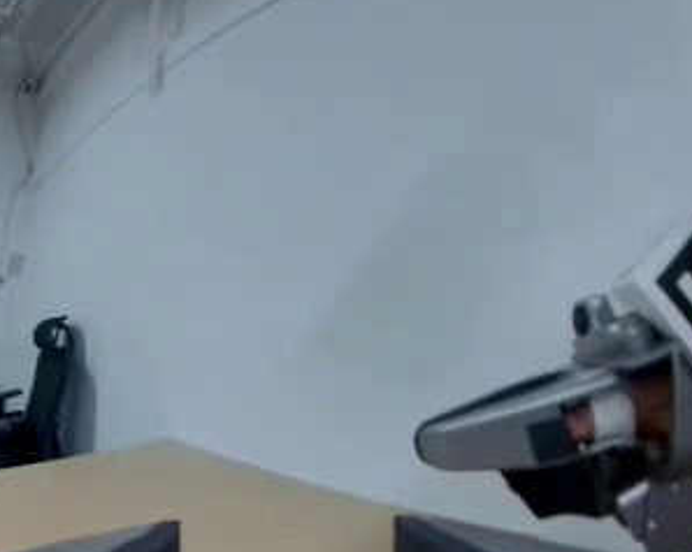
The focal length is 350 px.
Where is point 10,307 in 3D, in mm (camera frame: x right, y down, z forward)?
(-2173, 96, 1665)

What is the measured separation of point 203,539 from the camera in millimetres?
401

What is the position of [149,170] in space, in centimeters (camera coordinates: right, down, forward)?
(-67.3, -40.4, 112.9)

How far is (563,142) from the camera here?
610 mm

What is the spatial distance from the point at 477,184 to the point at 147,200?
1024 mm

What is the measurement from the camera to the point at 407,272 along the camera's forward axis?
68.4cm

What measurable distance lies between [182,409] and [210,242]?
0.493m

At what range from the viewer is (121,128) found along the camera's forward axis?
128.9 cm

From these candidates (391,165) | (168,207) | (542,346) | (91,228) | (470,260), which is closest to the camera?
(542,346)

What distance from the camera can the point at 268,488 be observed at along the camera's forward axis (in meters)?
0.619

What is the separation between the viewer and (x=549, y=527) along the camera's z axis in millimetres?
472

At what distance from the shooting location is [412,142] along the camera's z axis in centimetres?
73.0

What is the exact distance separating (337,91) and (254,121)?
0.819ft

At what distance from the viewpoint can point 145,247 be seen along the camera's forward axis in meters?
1.075

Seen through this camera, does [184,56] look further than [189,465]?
Yes

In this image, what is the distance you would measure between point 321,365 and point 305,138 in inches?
21.27

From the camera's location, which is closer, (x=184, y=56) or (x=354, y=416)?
(x=354, y=416)

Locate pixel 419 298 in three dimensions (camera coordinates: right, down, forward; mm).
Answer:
(137, 39, 664)

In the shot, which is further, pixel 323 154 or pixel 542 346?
pixel 323 154

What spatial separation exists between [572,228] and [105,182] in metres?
1.585

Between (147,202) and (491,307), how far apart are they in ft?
3.607

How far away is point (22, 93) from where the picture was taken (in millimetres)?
1832

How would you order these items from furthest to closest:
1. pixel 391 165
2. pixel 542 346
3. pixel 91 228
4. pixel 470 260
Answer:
pixel 91 228 → pixel 391 165 → pixel 470 260 → pixel 542 346
